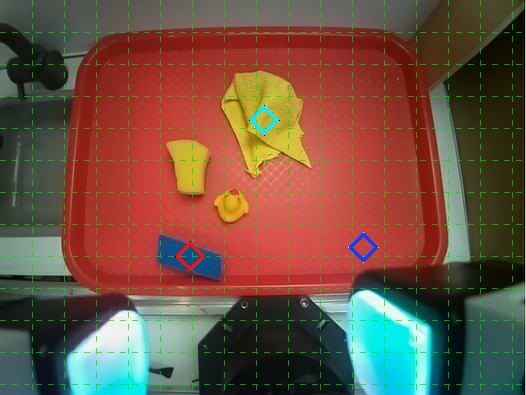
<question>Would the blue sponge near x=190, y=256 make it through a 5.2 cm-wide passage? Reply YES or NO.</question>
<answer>YES</answer>
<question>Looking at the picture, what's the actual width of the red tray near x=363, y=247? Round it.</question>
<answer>41 cm</answer>
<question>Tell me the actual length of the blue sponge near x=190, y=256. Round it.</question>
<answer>7 cm</answer>
